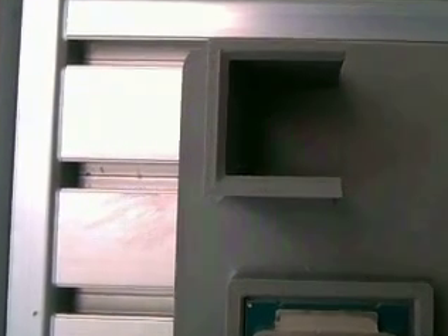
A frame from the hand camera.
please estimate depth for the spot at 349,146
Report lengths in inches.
7 inches
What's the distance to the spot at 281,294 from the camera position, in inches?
6 inches
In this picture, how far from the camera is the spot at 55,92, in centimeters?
19 centimeters
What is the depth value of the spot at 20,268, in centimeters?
19 centimeters
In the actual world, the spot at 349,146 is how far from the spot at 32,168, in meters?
0.10 meters
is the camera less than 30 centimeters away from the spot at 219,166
Yes
